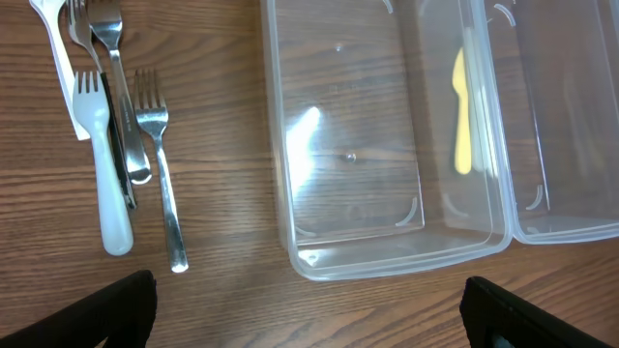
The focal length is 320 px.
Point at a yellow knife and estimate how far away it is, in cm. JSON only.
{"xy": [460, 138], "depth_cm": 36.8}
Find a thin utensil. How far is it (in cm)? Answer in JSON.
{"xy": [91, 109], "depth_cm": 25.8}
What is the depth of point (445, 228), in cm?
34.9
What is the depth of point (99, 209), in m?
0.256
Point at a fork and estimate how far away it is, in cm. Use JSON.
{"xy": [151, 114], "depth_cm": 27.2}
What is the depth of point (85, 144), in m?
0.262
